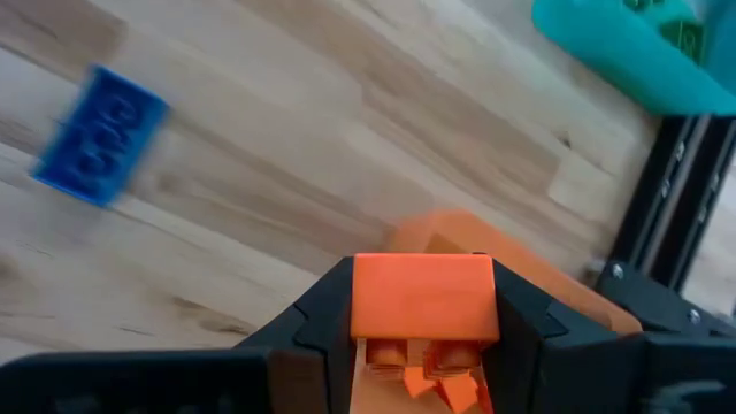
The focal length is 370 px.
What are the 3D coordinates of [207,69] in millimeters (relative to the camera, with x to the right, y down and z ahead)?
(-102, -84, 224)

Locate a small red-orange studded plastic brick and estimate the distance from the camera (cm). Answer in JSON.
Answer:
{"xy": [422, 296], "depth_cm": 8.1}

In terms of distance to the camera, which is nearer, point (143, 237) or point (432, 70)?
point (143, 237)

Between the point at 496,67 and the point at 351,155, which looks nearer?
the point at 351,155

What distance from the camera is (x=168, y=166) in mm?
220

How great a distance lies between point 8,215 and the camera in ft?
0.648

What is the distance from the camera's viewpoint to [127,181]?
213mm

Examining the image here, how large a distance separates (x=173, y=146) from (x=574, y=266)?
318 mm

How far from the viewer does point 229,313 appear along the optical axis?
0.234 m

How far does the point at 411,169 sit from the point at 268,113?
0.104 m

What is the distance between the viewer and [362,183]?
257 millimetres

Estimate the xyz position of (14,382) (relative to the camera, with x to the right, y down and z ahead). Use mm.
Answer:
(-35, 17, 36)

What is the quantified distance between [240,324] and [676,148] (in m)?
0.385

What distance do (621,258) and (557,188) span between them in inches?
3.62

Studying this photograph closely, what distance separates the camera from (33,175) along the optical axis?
0.181 metres

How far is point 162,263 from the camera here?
221mm

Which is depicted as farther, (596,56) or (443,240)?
(596,56)

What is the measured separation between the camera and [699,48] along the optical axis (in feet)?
1.099
